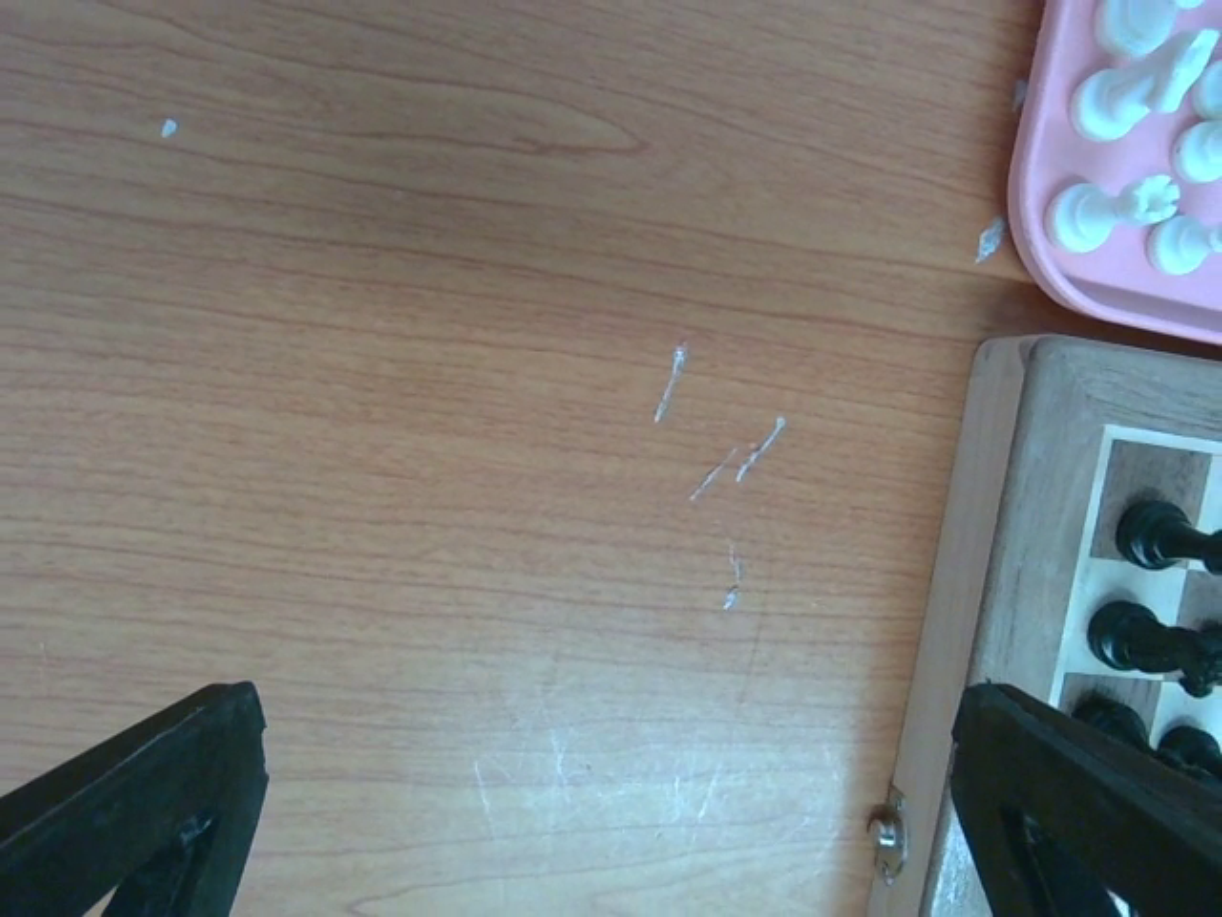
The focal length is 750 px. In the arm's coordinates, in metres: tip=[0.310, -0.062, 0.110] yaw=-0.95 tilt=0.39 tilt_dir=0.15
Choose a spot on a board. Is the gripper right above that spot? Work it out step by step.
Board: at (1079, 428)
Going straight down, the gripper lands at: (539, 564)
Error right in the picture ~ 0.133 m
Error up in the picture ~ 0.034 m
Picture right, in the arm's axes = (cos(yaw), sin(yaw)) = (cos(-0.95), sin(-0.95)) = (0.582, -0.813)
Picture up, in the arm's axes = (-sin(yaw), cos(yaw)) = (0.813, 0.582)
Move = error right * picture right + error up * picture up = 0.133 * (0.582, -0.813) + 0.034 * (0.813, 0.582) = (0.105, -0.088) m
New position = tip + move = (0.310, -0.062) + (0.105, -0.088) = (0.415, -0.150) m
Distance to move = sqrt(0.105**2 + (-0.088)**2) = 0.137 m
Lined up (within 0.02 m)? 0.137 >= 0.02, so no
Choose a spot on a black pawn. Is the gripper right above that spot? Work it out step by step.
Black pawn: at (1156, 535)
Going straight down, the gripper lands at: (539, 564)
Error right in the picture ~ 0.150 m
Error up in the picture ~ 0.007 m
Picture right, in the arm's axes = (cos(yaw), sin(yaw)) = (cos(-0.95), sin(-0.95)) = (0.582, -0.813)
Picture up, in the arm's axes = (-sin(yaw), cos(yaw)) = (0.813, 0.582)
Move = error right * picture right + error up * picture up = 0.150 * (0.582, -0.813) + 0.007 * (0.813, 0.582) = (0.093, -0.118) m
New position = tip + move = (0.310, -0.062) + (0.093, -0.118) = (0.403, -0.180) m
Distance to move = sqrt(0.093**2 + (-0.118)**2) = 0.150 m
Lined up (within 0.02 m)? 0.150 >= 0.02, so no
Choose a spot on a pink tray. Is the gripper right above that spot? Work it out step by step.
Pink tray: at (1114, 285)
Going straight down, the gripper lands at: (539, 564)
Error right in the picture ~ 0.160 m
Error up in the picture ~ 0.072 m
Picture right, in the arm's axes = (cos(yaw), sin(yaw)) = (cos(-0.95), sin(-0.95)) = (0.582, -0.813)
Picture up, in the arm's axes = (-sin(yaw), cos(yaw)) = (0.813, 0.582)
Move = error right * picture right + error up * picture up = 0.160 * (0.582, -0.813) + 0.072 * (0.813, 0.582) = (0.152, -0.088) m
New position = tip + move = (0.310, -0.062) + (0.152, -0.088) = (0.462, -0.150) m
Distance to move = sqrt(0.152**2 + (-0.088)**2) = 0.176 m
Lined up (within 0.02 m)? 0.176 >= 0.02, so no
